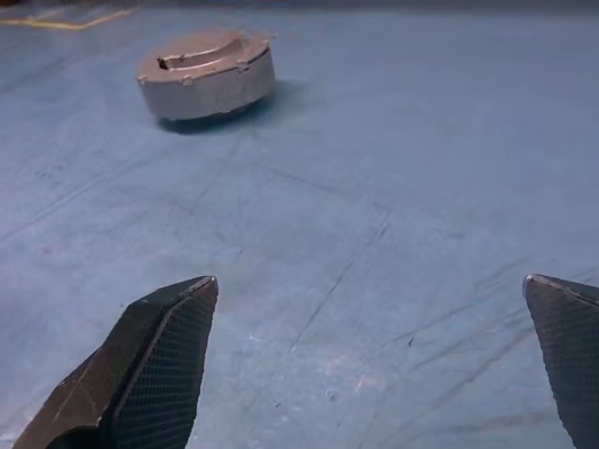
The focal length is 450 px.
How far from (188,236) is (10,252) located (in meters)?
0.09

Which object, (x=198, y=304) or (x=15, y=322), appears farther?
(x=15, y=322)

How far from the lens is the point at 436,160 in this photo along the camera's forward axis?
0.23 metres

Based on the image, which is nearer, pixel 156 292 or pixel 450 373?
pixel 156 292

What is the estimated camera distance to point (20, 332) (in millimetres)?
184

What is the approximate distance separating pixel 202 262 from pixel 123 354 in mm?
131

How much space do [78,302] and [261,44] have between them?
20.5 centimetres

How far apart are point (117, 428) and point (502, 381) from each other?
0.11 m

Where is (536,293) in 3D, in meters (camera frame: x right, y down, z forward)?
(0.051, 0.015, 0.095)

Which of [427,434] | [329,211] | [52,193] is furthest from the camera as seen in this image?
[52,193]

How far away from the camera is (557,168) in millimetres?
205

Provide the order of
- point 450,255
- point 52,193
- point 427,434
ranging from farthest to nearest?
point 52,193
point 450,255
point 427,434

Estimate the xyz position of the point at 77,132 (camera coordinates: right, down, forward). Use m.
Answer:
(-0.163, -0.067, 0.340)

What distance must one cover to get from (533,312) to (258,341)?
0.304 feet

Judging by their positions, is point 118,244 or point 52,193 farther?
point 52,193

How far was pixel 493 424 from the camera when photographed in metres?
0.12

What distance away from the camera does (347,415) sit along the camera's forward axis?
0.13 metres

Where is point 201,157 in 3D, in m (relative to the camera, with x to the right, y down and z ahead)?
(-0.059, -0.040, 0.275)

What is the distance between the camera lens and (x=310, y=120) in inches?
11.33

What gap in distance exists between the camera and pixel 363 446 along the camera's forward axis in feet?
0.40

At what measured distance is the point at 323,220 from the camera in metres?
0.21

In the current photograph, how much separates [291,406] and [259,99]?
0.726 ft

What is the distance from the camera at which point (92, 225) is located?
0.24m
